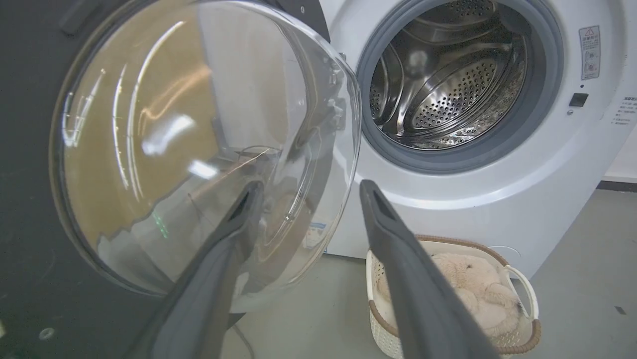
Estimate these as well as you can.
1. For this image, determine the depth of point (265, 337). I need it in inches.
Looks like 21.7 in.
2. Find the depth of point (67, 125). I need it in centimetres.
I'd say 14.1 cm.
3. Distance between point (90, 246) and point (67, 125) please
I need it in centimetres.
Estimated: 8.3 cm.
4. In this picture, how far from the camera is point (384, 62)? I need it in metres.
Roughly 0.751 m from the viewpoint.
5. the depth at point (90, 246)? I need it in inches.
I'd estimate 6.4 in.
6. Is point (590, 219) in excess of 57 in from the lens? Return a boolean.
False
